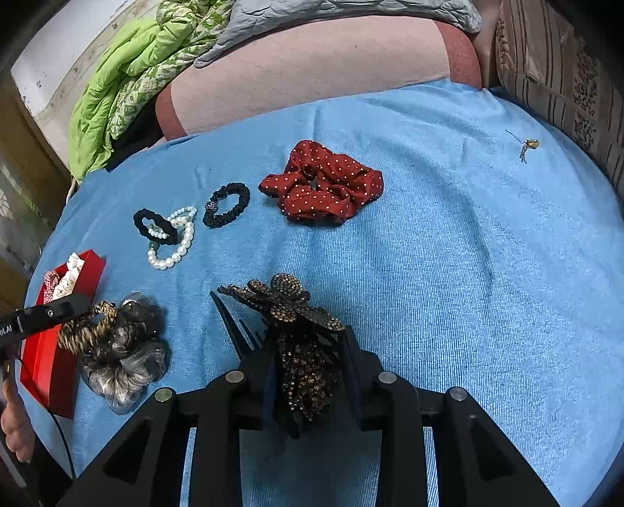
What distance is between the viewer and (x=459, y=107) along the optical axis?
259 millimetres

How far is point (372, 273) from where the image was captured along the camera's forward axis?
0.16 metres

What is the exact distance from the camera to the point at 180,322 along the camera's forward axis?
17.5 cm

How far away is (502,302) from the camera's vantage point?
0.383 feet

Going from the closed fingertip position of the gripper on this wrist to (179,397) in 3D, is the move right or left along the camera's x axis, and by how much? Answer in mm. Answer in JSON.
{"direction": "left", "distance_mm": 46}

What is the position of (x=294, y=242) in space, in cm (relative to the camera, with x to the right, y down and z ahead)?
(-1.1, -2.1, 19.1)

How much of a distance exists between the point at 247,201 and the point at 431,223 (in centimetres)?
17.5

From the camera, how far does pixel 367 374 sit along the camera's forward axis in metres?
0.08

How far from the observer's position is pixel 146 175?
396mm

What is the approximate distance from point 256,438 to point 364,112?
1.297ft

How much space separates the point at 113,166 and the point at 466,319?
867 mm

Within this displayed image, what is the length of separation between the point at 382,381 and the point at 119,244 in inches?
14.88

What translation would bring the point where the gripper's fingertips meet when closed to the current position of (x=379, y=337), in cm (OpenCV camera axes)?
(4.1, 0.4, 0.4)

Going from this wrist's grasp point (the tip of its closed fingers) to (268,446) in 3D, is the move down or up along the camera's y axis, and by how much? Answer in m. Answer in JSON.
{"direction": "down", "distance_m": 0.067}

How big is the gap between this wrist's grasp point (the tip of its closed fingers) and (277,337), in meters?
0.03

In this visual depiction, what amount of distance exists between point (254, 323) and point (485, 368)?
0.15m

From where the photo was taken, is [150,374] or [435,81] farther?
[435,81]

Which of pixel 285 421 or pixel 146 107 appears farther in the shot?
pixel 146 107

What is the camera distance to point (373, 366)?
0.284 ft

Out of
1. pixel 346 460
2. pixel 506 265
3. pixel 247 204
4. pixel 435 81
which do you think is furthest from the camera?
pixel 435 81

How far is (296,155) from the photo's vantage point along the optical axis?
0.648 feet

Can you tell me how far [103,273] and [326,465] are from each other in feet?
1.17

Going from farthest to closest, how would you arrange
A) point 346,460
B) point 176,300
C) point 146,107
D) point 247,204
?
point 146,107 → point 247,204 → point 176,300 → point 346,460

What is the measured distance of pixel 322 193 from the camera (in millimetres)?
178

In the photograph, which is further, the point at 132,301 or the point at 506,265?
the point at 132,301

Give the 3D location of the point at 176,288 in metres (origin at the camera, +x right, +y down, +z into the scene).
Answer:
(-0.121, 0.018, 0.198)

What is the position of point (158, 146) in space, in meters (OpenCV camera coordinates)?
(-0.382, -0.314, 0.465)
